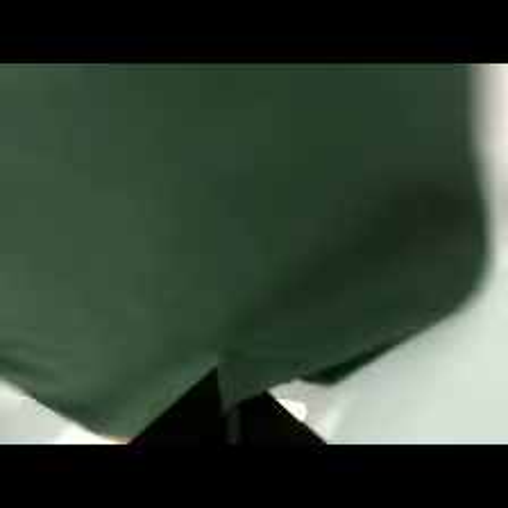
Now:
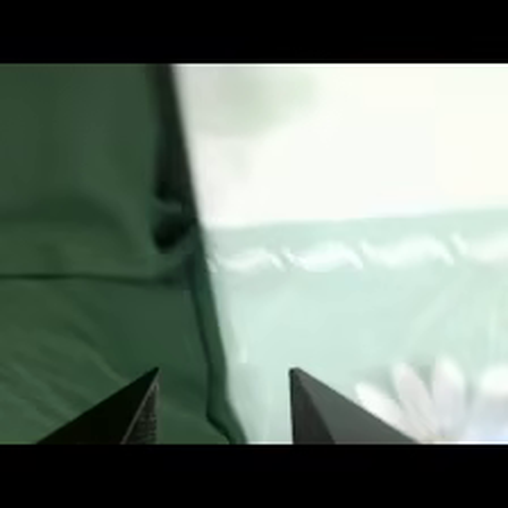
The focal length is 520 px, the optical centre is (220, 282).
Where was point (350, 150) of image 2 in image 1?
out of view
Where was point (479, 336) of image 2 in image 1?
out of view
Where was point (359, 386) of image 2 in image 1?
out of view
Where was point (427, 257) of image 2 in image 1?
out of view
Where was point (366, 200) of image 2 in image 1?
out of view
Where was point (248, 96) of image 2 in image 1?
out of view
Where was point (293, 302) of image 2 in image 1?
out of view
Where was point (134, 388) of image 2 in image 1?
on the gripper
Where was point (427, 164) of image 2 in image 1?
out of view
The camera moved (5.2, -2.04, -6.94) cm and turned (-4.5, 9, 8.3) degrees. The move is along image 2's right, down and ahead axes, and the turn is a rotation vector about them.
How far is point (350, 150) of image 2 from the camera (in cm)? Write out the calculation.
Match in image 1: out of view, so can't triangulate
Estimated depth ≈ 21.1 cm
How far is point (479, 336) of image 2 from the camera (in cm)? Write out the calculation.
Match in image 1: out of view, so can't triangulate
Estimated depth ≈ 22.3 cm
